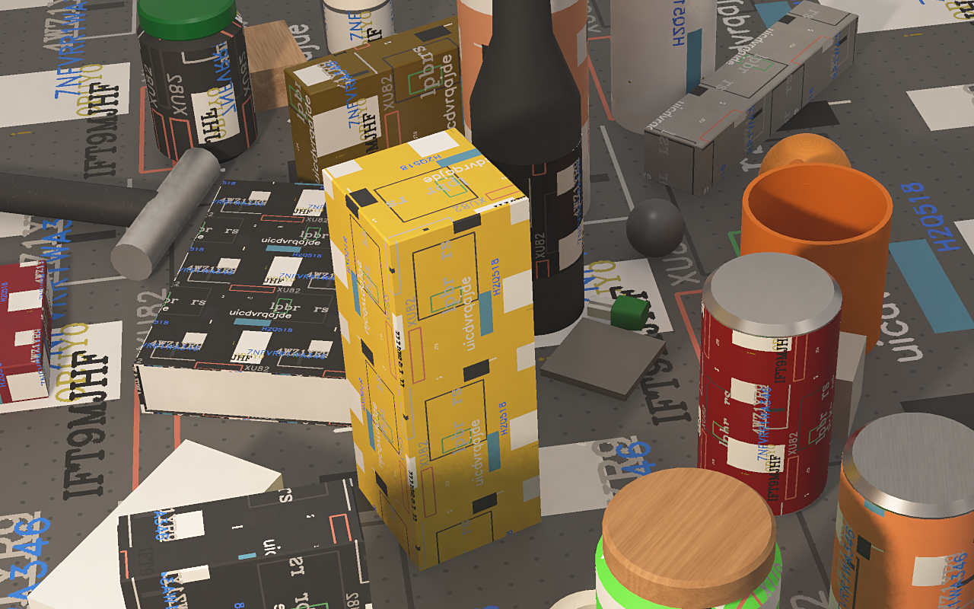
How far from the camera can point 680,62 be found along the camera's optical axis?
1.195 metres

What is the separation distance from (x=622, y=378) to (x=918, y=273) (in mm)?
202

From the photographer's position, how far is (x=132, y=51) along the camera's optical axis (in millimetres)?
1354

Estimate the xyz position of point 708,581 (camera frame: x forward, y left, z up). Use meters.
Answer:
(0.693, -0.082, -0.103)

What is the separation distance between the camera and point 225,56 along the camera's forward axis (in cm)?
118.0

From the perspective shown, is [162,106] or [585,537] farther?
[162,106]

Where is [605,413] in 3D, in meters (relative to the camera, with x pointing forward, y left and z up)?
(1.004, -0.064, -0.059)

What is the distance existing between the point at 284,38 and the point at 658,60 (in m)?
0.272

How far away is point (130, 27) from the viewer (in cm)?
138.3

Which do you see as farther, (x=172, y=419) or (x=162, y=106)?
(x=162, y=106)

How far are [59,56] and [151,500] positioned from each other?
57.1 cm

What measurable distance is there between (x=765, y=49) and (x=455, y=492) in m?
0.474

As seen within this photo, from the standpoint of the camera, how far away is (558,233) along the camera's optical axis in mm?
1024

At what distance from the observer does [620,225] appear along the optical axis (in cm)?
114.6

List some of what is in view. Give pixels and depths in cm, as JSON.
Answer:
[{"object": "plug", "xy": [620, 311], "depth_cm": 105.5}, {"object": "ball", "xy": [655, 227], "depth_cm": 109.4}]

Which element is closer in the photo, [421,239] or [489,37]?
[421,239]

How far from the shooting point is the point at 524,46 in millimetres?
966

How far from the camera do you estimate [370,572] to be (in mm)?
916
